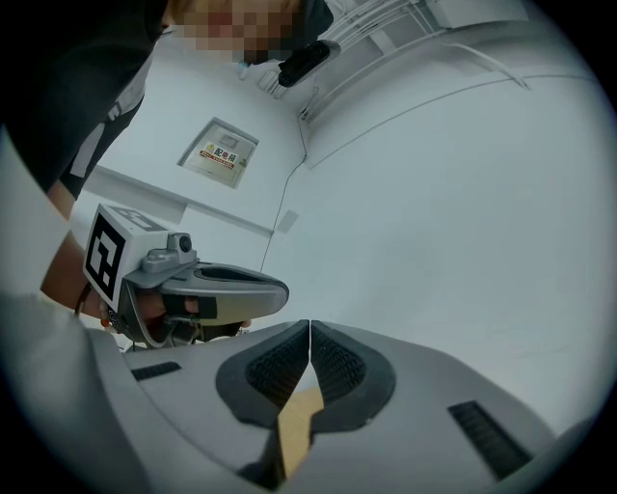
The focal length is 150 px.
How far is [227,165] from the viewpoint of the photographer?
969 millimetres

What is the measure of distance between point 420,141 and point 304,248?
34.84 inches

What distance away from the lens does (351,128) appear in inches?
37.25

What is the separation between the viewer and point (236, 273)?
0.491 ft

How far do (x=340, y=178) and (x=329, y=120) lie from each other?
1.017 metres

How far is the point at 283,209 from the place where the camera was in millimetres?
1135

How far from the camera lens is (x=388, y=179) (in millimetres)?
608

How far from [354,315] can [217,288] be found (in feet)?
1.868

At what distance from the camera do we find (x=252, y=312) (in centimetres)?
11.5

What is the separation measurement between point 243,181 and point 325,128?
1038 millimetres

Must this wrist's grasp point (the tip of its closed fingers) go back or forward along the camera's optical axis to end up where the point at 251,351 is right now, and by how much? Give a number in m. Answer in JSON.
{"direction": "back", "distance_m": 0.048}

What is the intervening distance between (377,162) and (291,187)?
0.734 metres

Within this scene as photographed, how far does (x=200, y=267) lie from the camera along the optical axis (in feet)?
0.449

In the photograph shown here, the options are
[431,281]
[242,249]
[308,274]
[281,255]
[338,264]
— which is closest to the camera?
[431,281]

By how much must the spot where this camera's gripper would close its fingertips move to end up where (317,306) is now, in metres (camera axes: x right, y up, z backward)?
(0.047, -0.247, -0.599)

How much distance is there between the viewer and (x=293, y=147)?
134.8cm

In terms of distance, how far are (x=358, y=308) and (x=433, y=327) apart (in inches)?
11.11

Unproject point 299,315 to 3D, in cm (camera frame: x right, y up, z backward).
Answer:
(-6.0, -39.0, -79.1)

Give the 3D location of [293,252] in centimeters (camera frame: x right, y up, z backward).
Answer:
(-11.6, -3.9, -103.6)

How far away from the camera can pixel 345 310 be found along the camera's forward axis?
1.921ft

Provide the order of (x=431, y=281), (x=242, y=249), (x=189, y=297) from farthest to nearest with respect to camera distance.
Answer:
(x=242, y=249) > (x=431, y=281) > (x=189, y=297)

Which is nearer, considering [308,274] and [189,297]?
[189,297]

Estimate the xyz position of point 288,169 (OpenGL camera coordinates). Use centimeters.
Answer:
(-19.9, 73.3, -127.9)

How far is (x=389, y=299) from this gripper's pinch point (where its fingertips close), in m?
0.485

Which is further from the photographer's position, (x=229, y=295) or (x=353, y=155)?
(x=353, y=155)

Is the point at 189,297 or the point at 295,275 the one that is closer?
the point at 189,297

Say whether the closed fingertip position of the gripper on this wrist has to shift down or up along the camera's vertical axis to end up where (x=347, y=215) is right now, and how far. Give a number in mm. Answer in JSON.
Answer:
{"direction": "up", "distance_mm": 218}
